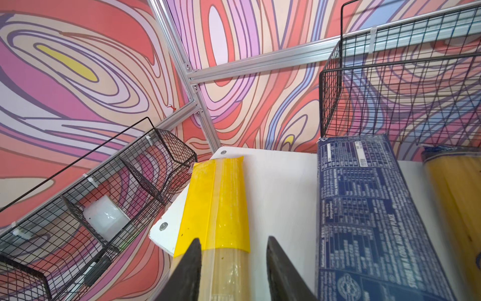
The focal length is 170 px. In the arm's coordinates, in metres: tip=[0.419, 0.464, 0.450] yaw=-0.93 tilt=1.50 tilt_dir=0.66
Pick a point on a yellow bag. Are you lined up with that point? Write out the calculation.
Yellow bag: at (218, 203)
Spot straight below the gripper: (251, 286)
Gap right in the picture ≈ -0.032 m
Gap up in the picture ≈ 0.086 m
Picture right, in the arm's axes = (cos(yaw), sin(yaw)) = (cos(-0.93), sin(-0.93)) = (0.598, -0.802)
Picture up, in the arm's axes = (-sin(yaw), cos(yaw)) = (0.802, 0.598)
Move = gap right × picture right + gap up × picture up = -0.032 × (0.598, -0.802) + 0.086 × (0.802, 0.598) = (0.050, 0.077) m
New position = tip + move = (0.419, 0.464) + (0.050, 0.077) = (0.469, 0.541) m
Distance to move = √(0.050² + 0.077²) = 0.092 m
Lined up (within 0.02 m)? 0.092 ≥ 0.02, so no
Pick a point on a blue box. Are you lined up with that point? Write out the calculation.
Blue box: at (377, 221)
Spot straight below the gripper: (251, 286)
Gap right in the picture ≈ 0.098 m
Gap up in the picture ≈ 0.023 m
Picture right, in the arm's axes = (cos(yaw), sin(yaw)) = (cos(-0.93), sin(-0.93)) = (0.598, -0.802)
Picture up, in the arm's axes = (-sin(yaw), cos(yaw)) = (0.802, 0.598)
Move = gap right × picture right + gap up × picture up = 0.098 × (0.598, -0.802) + 0.023 × (0.802, 0.598) = (0.077, -0.065) m
New position = tip + move = (0.419, 0.464) + (0.077, -0.065) = (0.496, 0.399) m
Distance to move = √(0.077² + (-0.065)²) = 0.101 m
Lined up (within 0.02 m)? 0.101 ≥ 0.02, so no
